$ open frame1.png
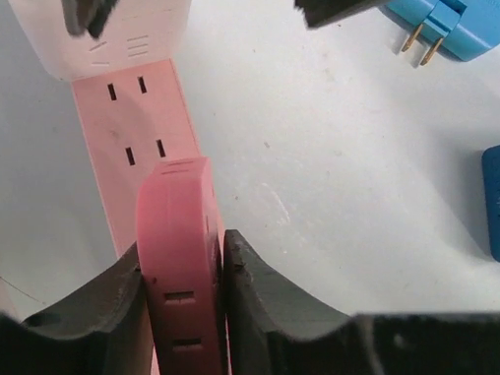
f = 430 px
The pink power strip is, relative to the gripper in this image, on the left.
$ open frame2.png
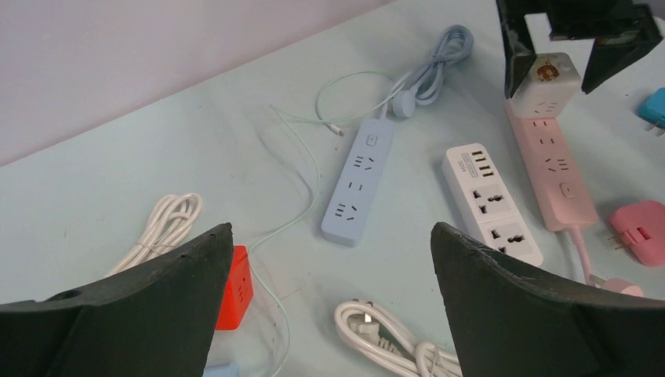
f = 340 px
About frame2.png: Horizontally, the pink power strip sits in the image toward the right.
